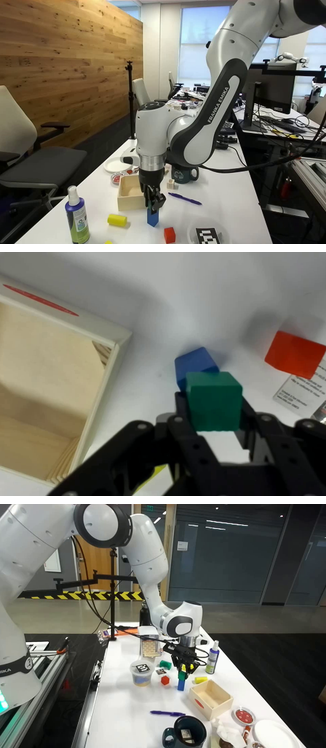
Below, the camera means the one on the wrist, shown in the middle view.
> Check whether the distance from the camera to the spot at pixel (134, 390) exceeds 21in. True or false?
False
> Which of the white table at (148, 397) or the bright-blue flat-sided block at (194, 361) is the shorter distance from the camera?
The bright-blue flat-sided block
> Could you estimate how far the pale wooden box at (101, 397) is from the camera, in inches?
6.7in
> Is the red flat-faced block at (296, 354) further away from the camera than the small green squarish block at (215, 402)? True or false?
True
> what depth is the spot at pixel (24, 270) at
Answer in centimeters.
20.7cm
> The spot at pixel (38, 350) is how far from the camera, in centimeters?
22.7cm
